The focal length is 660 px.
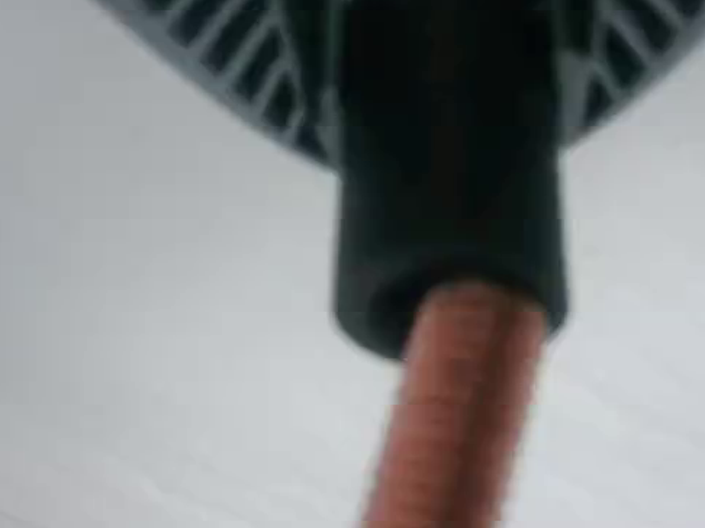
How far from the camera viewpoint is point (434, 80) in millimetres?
78

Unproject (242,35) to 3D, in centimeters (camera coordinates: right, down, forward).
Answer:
(-1.2, -2.6, 7.5)

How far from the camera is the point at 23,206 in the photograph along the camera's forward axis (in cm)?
35.9

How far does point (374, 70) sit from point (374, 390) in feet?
0.65

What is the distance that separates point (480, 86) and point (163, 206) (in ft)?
0.94

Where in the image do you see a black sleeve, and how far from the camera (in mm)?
(450, 151), 74 mm

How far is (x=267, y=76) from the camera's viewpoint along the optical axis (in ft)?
0.27

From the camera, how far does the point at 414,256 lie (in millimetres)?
70

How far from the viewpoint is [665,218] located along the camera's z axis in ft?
0.90

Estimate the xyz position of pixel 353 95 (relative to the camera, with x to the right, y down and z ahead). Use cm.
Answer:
(0.0, -2.2, 8.6)

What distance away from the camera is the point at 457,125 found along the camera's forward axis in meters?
0.07

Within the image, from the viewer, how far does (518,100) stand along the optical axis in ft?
0.26

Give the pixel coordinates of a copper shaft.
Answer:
(435, 469)

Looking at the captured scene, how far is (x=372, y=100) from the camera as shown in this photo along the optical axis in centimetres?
8.2
